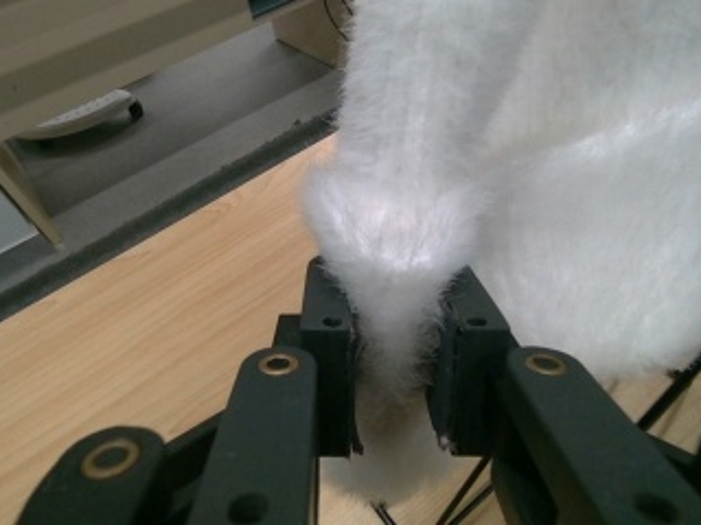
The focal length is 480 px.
**Between the fleece at [572, 187] and the surface at [292, 103], which is at greater depth?**
The surface at [292, 103]

**Report the depth value at the surface at [686, 173]. (Unit: mm)**
Approx. 141 millimeters

**Compare the depth of the surface at [242, 71] and the surface at [671, 156]; which is closer to the camera?**
The surface at [671, 156]

**How far away from the viewer does the surface at [649, 423] sit, in mm?**
Approx. 274 millimeters

**In this photo, does the surface at [417, 324] lie less than 200 millimeters from the point the shot was taken from?**
Yes

**Estimate the distance that separates the fleece at [572, 187] and the surface at [417, 324]. (Unit: mm)**
Approx. 68 millimeters

**From where this photo was taken, how far away is the surface at [371, 187], in mm?**
Approx. 93 millimeters

